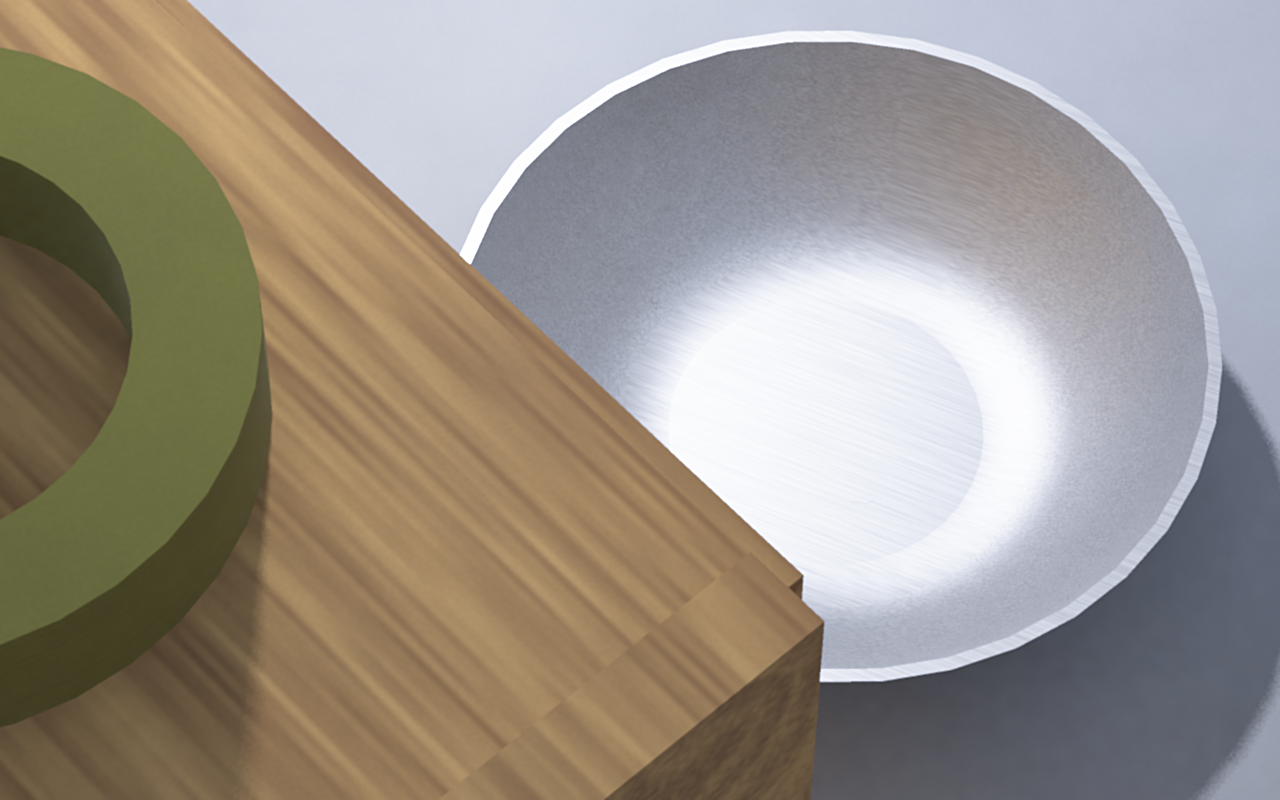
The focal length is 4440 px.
Determine whether the spot at pixel column 495, row 646 or the spot at pixel column 816, row 223 is closer to the camera. Answer: That would be the spot at pixel column 495, row 646.
From the bowl at column 879, row 325, how far is the spot at pixel column 958, row 148? Answer: ~1.8 in
camera to the spot at pixel column 563, row 296 distance pls Answer: Maybe 40.2 in.
Distance between the spot at pixel column 1119, row 381 and the spot at pixel column 495, row 646 please Answer: I'd say 14.0 in.
Tell me how far into the scene the bowl at column 879, row 325 sits, measured from the camera. Answer: About 40.7 in.
